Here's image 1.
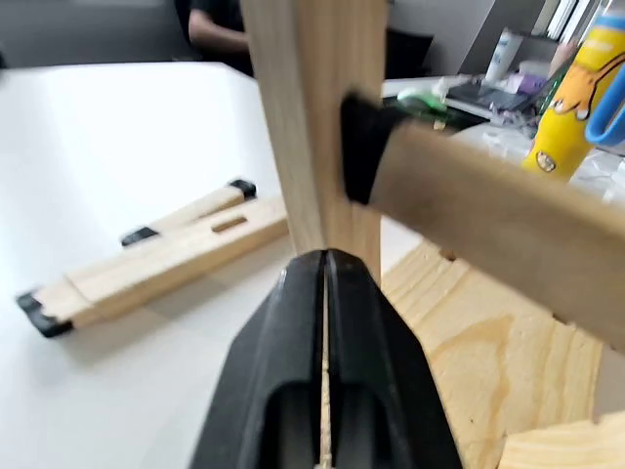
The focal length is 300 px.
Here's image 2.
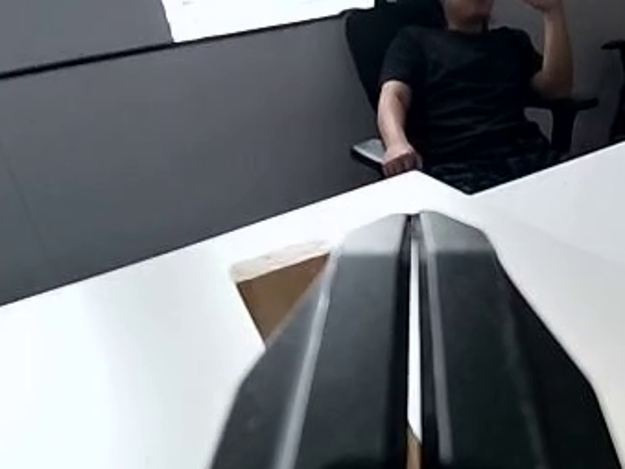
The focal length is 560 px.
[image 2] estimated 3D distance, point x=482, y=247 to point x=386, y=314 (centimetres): 1.9
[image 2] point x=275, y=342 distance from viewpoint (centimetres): 7.0
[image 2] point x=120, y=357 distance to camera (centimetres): 55.0
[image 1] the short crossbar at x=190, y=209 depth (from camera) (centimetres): 25.9
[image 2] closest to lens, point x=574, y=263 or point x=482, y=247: point x=482, y=247
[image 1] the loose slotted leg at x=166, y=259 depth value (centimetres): 19.6
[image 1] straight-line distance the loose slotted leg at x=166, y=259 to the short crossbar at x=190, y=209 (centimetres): 7.5
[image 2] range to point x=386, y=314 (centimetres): 6.9
